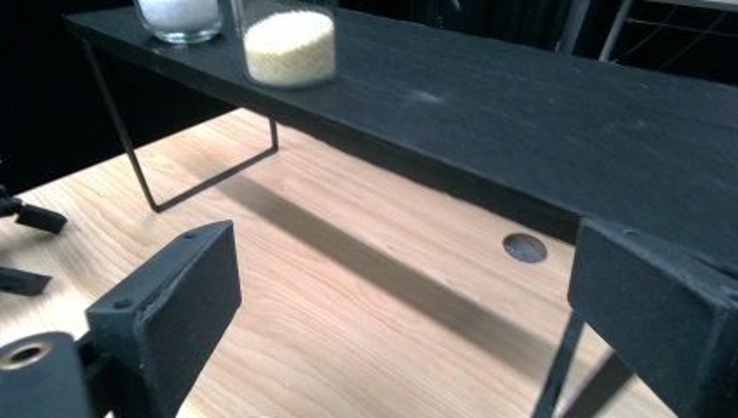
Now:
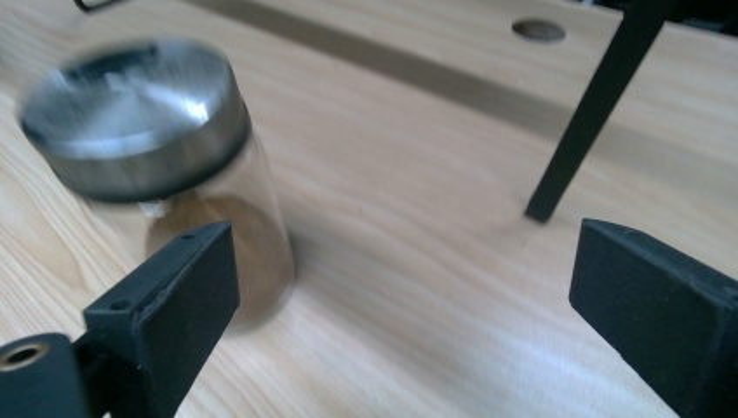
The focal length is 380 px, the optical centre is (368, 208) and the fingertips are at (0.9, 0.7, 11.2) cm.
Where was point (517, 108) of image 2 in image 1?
[508, 343]
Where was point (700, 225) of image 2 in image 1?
out of view
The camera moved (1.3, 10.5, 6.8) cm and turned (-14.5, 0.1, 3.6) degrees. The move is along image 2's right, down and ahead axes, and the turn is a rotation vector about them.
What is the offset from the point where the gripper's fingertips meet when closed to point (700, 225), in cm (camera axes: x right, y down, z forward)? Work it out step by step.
In image 1: out of view, so can't triangulate
Depth by eye ≈ 23.9 cm
Right of the camera ≈ 21.1 cm
Down from the camera ≈ 1.1 cm
From the fingertips = (right, down, depth) - fingertips = (21.1, 1.1, 23.9) - (0.9, 0.7, 11.2) = (20.2, 0.4, 12.7) cm
Is that point where the fingertips would close? no
